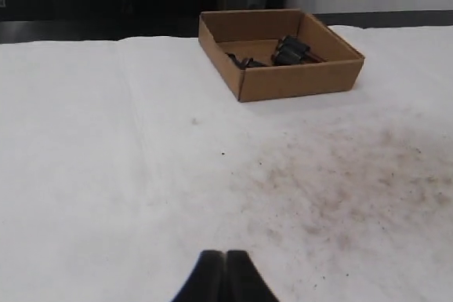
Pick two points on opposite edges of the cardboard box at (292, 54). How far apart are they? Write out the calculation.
Physical size ≈ 18.2 cm
Endpoints: (208, 57), (359, 52)
Size in pixels = √((359 − 208)² + (57 − 52)²) = 151 px
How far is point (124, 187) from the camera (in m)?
0.31
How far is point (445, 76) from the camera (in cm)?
53.3
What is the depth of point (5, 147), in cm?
33.1
